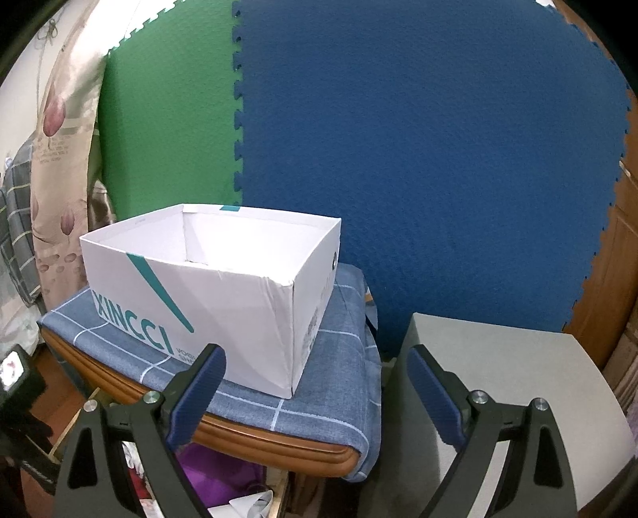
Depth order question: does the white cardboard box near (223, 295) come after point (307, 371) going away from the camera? No
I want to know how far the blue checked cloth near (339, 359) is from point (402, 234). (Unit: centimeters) 32.5
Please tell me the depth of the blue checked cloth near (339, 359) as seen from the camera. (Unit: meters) 0.245
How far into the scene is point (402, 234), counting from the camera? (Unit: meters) 0.475
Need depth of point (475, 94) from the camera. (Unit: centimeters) 30.1
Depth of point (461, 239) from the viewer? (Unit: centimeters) 44.4
